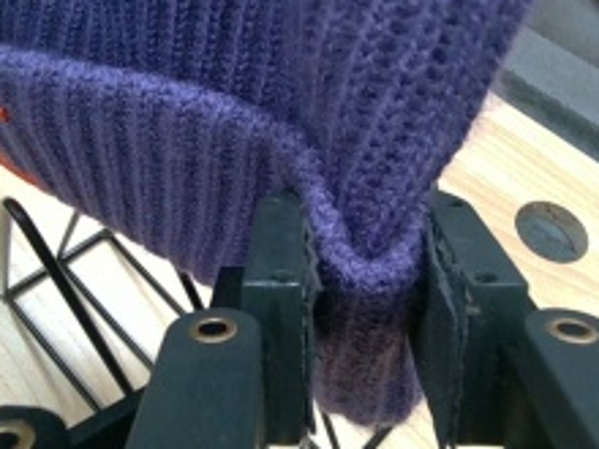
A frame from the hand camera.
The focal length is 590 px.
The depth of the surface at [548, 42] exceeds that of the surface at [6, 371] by 47 in.
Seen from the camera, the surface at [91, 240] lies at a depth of 13 in.
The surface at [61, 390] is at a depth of 12 in.
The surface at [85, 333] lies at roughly 12 in from the camera.
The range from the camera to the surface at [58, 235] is 14 in.
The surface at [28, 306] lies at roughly 13 in from the camera.
